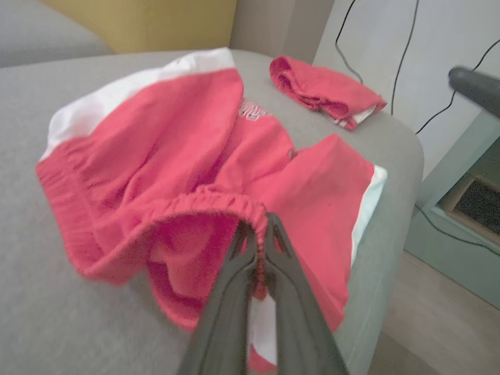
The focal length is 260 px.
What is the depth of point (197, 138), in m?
0.187
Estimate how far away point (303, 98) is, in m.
0.398
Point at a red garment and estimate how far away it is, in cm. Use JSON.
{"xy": [320, 87], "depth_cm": 41.3}
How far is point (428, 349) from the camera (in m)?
0.590
